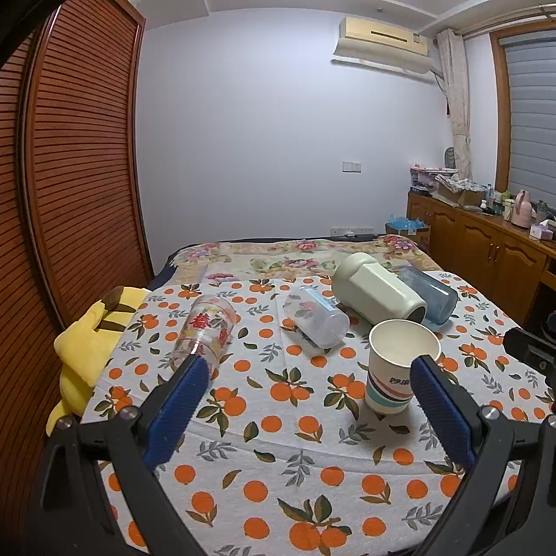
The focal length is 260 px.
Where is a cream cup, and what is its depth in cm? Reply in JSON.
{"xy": [377, 290], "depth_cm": 35.5}
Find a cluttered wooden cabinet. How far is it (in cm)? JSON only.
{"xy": [496, 243], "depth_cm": 132.9}
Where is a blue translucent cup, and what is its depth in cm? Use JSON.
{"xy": [434, 294], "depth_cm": 37.8}
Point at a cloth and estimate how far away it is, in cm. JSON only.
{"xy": [295, 462], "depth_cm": 19.8}
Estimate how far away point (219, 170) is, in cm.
193.0
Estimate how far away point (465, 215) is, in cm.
159.1
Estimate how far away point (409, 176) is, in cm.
225.9
